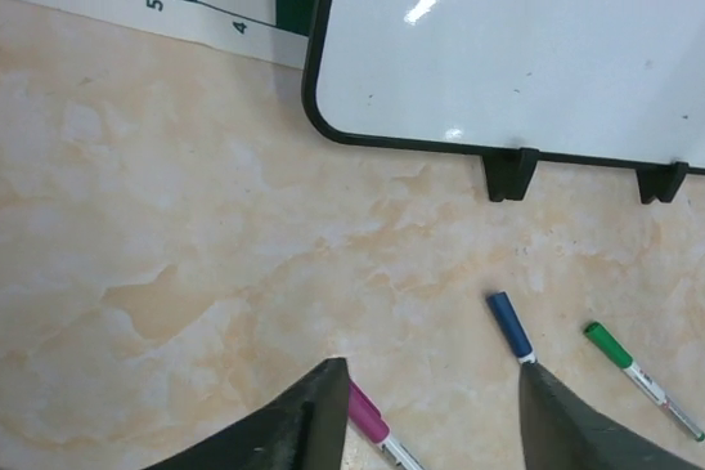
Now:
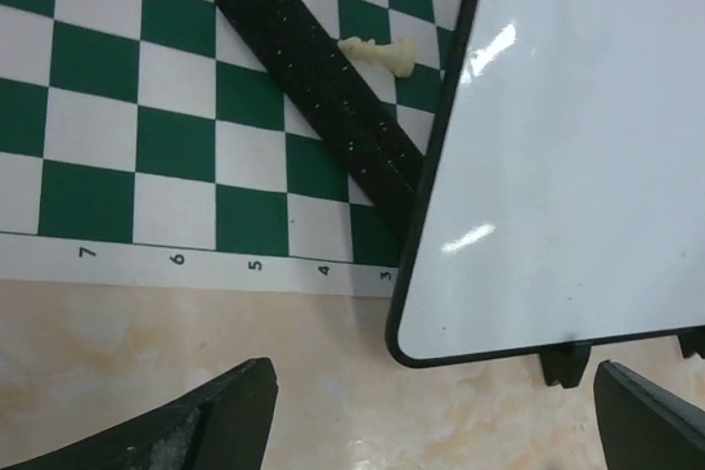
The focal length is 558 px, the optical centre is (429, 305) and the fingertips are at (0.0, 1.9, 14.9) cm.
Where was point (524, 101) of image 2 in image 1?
out of view
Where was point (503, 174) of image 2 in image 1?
out of view
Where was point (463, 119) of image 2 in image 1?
out of view
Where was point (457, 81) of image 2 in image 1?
out of view
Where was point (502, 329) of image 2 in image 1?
[438, 114]
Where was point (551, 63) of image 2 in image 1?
out of view
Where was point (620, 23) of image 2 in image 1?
out of view
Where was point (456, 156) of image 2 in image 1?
out of view
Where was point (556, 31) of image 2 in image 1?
out of view
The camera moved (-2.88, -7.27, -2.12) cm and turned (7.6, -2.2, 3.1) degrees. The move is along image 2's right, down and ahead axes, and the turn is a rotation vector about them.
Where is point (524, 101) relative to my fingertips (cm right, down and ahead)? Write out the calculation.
In image 1: out of view, so can't triangulate
Depth ≈ 23.7 cm
Right of the camera = (x - centre x) * depth / focal length = (524 - 429) * 23.7 / 558 = 4.0 cm
Down from the camera = (y - centre y) * depth / focal length = (101 - 305) * 23.7 / 558 = -8.7 cm
From the fingertips = (right, down, depth) - fingertips = (4.0, -8.7, 23.7) - (0.0, 1.9, 14.9) = (4.0, -10.6, 8.8) cm
Between the fingers? no
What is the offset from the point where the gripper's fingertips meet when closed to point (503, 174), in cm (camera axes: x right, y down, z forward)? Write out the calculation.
In image 1: out of view, so can't triangulate
Depth ≈ 25.3 cm
Right of the camera = (x - centre x) * depth / focal length = (503 - 429) * 25.3 / 558 = 3.4 cm
Down from the camera = (y - centre y) * depth / focal length = (174 - 305) * 25.3 / 558 = -5.9 cm
From the fingertips = (right, down, depth) - fingertips = (3.4, -5.9, 25.3) - (0.0, 1.9, 14.9) = (3.4, -7.8, 10.4) cm
Between the fingers? no
